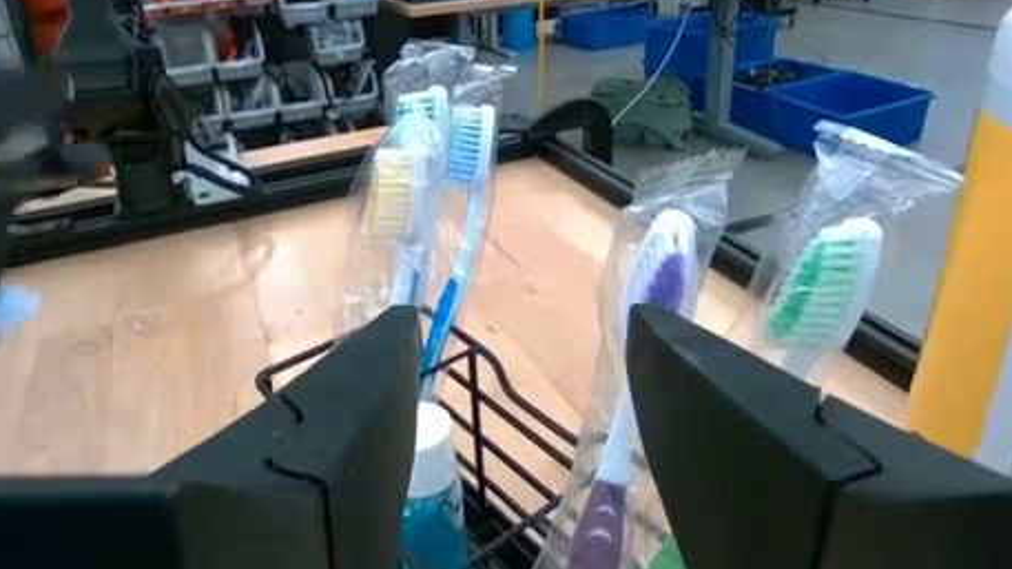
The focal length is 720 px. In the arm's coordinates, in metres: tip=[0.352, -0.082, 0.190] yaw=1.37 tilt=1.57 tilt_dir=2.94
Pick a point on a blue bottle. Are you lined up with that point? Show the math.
Blue bottle: at (432, 523)
Spot straight below the gripper: below the image
Offset right in the image ≈ -0.027 m
Offset up in the image ≈ 0.084 m
Image right, in the arm's axes = (cos(yaw), sin(yaw)) = (cos(1.37), sin(1.37)) = (0.199, 0.980)
Image up, in the arm's axes = (-sin(yaw), cos(yaw)) = (-0.980, 0.199)
Move = offset right × image right + offset up × image up = -0.027 × (0.199, 0.980) + 0.084 × (-0.980, 0.199) = (-0.088, -0.010) m
Target = tip + move = (0.352, -0.082) + (-0.088, -0.010) = (0.264, -0.092) m
Distance to move = √((-0.088)² + (-0.010)²) = 0.089 m
Lined up (within 0.02 m)? 0.089 ≥ 0.02, so no
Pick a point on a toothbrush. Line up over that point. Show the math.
Toothbrush: at (663, 271)
Spot straight below the gripper: below the image
Offset right in the image ≈ 0.029 m
Offset up in the image ≈ 0.027 m
Image right, in the arm's axes = (cos(yaw), sin(yaw)) = (cos(1.37), sin(1.37)) = (0.199, 0.980)
Image up, in the arm's axes = (-sin(yaw), cos(yaw)) = (-0.980, 0.199)
Move = offset right × image right + offset up × image up = 0.029 × (0.199, 0.980) + 0.027 × (-0.980, 0.199) = (-0.021, 0.034) m
Target = tip + move = (0.352, -0.082) + (-0.021, 0.034) = (0.331, -0.048) m
Distance to move = √((-0.021)² + 0.034²) = 0.040 m
Lined up already (within 0.02 m)? 0.040 ≥ 0.02, so no
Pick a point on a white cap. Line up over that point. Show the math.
White cap: at (437, 468)
Spot straight below the gripper: below the image
Offset right in the image ≈ -0.024 m
Offset up in the image ≈ 0.086 m
Image right, in the arm's axes = (cos(yaw), sin(yaw)) = (cos(1.37), sin(1.37)) = (0.199, 0.980)
Image up, in the arm's axes = (-sin(yaw), cos(yaw)) = (-0.980, 0.199)
Move = offset right × image right + offset up × image up = -0.024 × (0.199, 0.980) + 0.086 × (-0.980, 0.199) = (-0.089, -0.006) m
Target = tip + move = (0.352, -0.082) + (-0.089, -0.006) = (0.263, -0.088) m
Distance to move = √((-0.089)² + (-0.006)²) = 0.089 m
Lined up already (within 0.02 m)? 0.089 ≥ 0.02, so no
